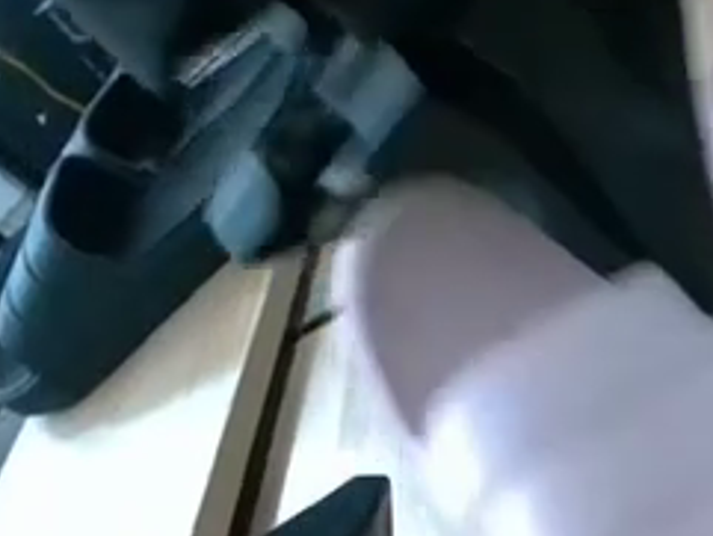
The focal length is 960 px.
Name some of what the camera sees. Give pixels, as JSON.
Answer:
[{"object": "pink slide", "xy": [684, 516]}]

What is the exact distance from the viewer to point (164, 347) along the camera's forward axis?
0.432 metres

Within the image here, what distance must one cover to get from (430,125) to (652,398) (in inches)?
2.71

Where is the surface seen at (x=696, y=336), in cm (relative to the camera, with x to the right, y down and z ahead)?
(6.4, 1.3, 17.3)

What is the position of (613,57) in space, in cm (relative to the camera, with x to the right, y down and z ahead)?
(5.0, -4.0, 18.3)

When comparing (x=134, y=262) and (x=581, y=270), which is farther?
(x=134, y=262)

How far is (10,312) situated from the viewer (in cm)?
46.7

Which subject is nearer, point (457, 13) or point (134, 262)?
point (457, 13)

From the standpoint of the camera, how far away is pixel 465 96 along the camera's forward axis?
0.191 metres

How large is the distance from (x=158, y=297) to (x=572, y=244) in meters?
0.289

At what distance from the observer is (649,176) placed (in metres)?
0.179

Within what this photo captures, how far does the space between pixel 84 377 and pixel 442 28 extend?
328mm

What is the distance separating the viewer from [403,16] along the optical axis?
0.610ft

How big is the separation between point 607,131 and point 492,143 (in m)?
0.023

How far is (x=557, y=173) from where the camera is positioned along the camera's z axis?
0.615 feet

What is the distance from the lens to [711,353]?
0.170m

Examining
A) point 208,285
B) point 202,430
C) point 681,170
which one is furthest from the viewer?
point 208,285

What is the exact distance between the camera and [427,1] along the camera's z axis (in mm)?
185
